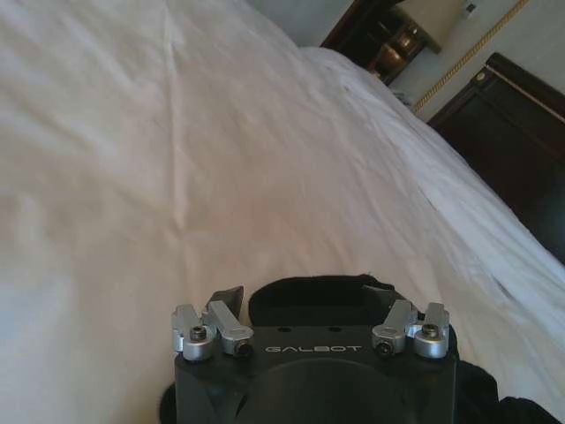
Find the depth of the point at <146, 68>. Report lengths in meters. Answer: 0.374
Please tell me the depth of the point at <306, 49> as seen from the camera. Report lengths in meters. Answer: 1.616
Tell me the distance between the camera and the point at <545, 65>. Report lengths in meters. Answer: 1.814
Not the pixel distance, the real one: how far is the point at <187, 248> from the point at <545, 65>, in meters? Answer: 2.281
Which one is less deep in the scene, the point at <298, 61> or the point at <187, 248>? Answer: point at <187, 248>
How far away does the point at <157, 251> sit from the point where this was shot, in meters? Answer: 0.224
